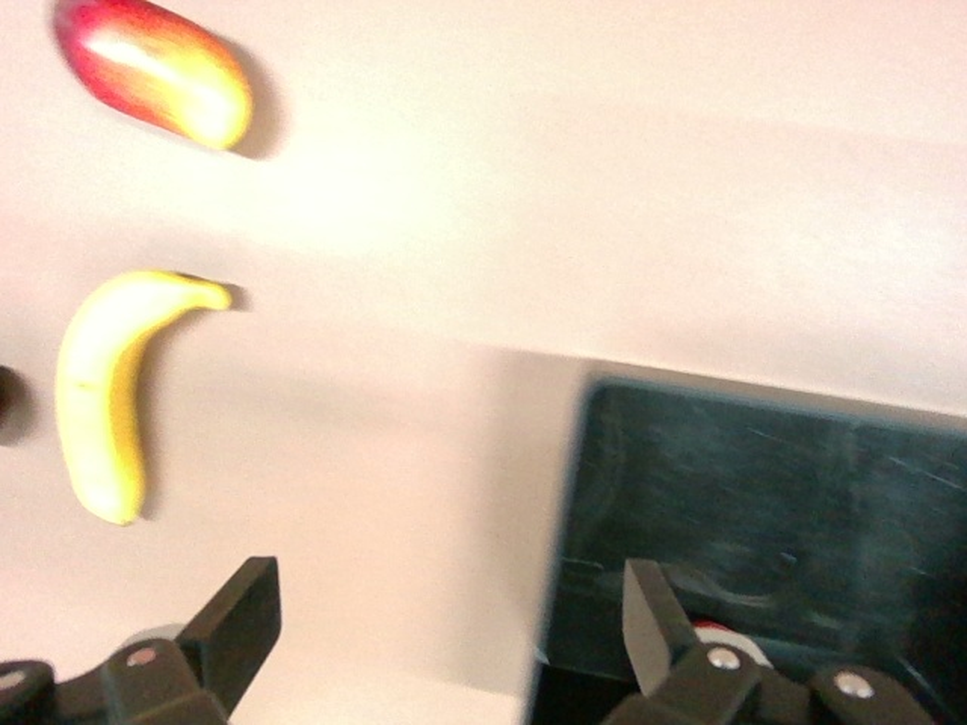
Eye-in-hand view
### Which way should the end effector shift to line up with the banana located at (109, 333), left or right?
left

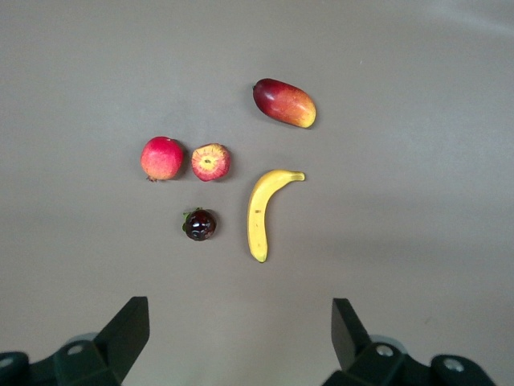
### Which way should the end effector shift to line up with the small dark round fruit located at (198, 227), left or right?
left

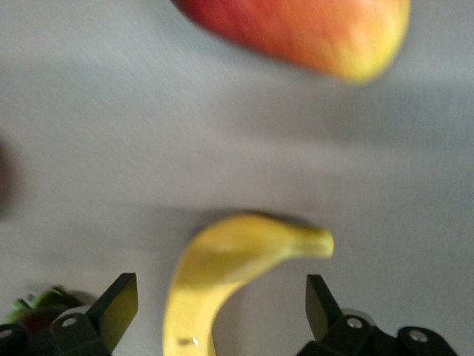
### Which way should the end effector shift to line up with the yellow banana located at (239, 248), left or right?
right

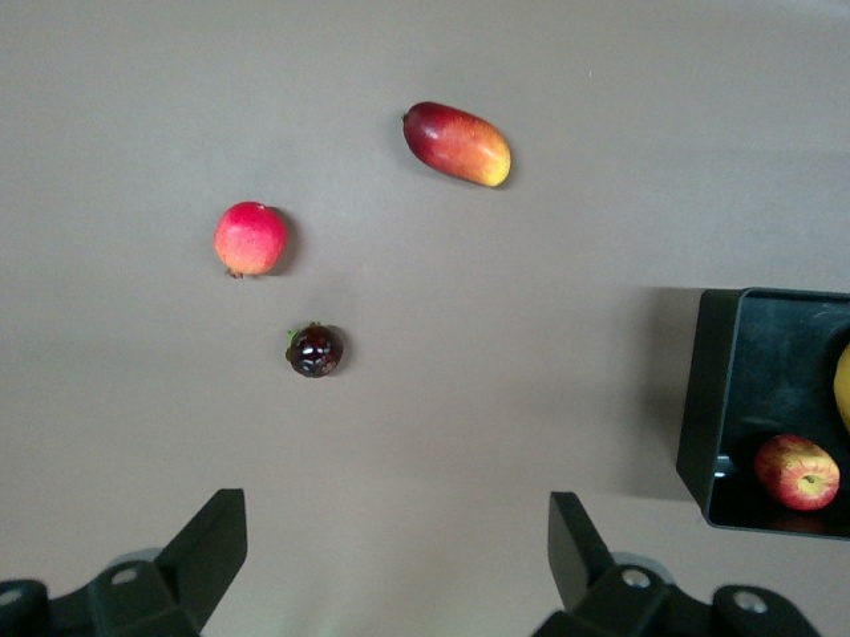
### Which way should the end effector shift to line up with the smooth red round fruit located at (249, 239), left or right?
left

